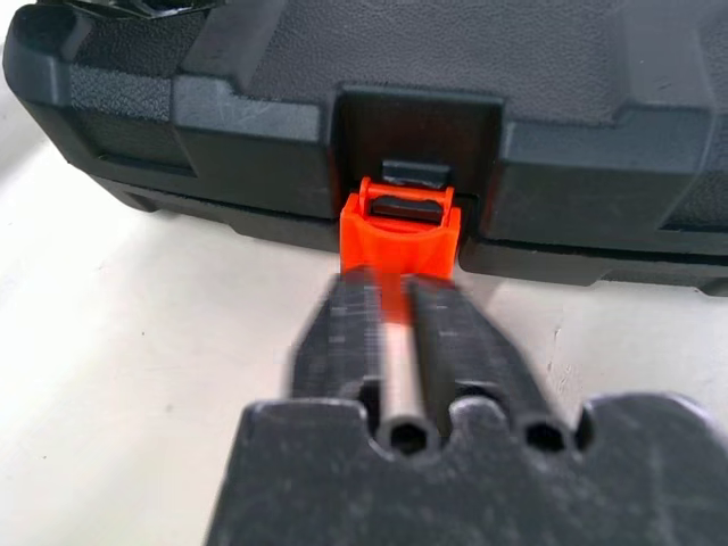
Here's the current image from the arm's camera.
What's the z-distance of the orange latch at (398, 232) from the camera? Tell me briefly.
Depth: 106 mm.
Who is nearer to the camera, the spot at (56, 463) or the spot at (688, 452)? Tell me briefly.
Going with the spot at (688, 452).
From this vantage point, how far off is the spot at (90, 447)? Tell me briefly.
129 mm.
From where this photo was taken, how far away is the spot at (58, 516)? Tell me briefly.
Close to 121 mm.
which is deeper the spot at (316, 391) or the spot at (278, 215)
Answer in a sentence.
My answer is the spot at (278, 215).
